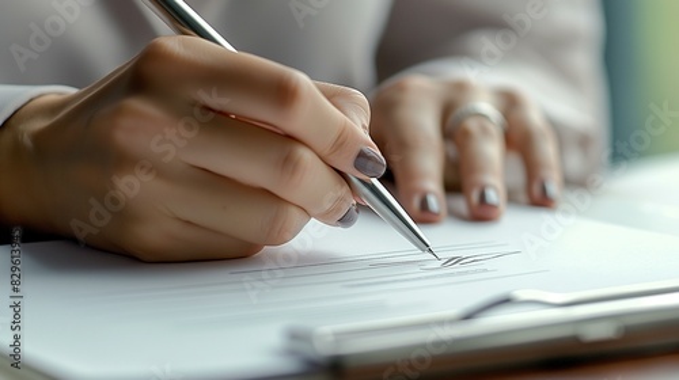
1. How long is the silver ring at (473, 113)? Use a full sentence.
At full length, the silver ring at (473, 113) measures close to 21 mm.
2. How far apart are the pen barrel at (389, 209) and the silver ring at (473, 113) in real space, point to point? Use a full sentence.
The distance of the pen barrel at (389, 209) from the silver ring at (473, 113) is about 151 mm.
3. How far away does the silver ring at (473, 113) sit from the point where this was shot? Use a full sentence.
The estimated depth of the silver ring at (473, 113) from the camera is 615 mm.
